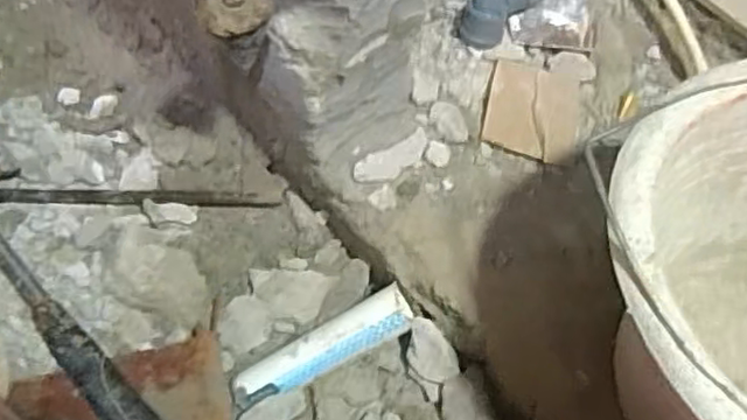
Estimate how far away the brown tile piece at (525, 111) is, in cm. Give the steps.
Edges: (531, 61), (531, 159)
Physical size ≈ 7.1 cm
Apparent size = 159 − 61 = 98 px
Focal length ≈ 750 px
Depth = focal length × physical size / apparent size = 750 × 7.1 / 98 = 54.3 cm
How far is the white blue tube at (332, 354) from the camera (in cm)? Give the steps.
Edges: (234, 401), (407, 302)
Physical size ≈ 13.7 cm
Apparent size = √((407 − 234)² + (401 − 302)²) = 199 px
Depth = focal length × physical size / apparent size = 750 × 13.7 / 199 = 51.6 cm
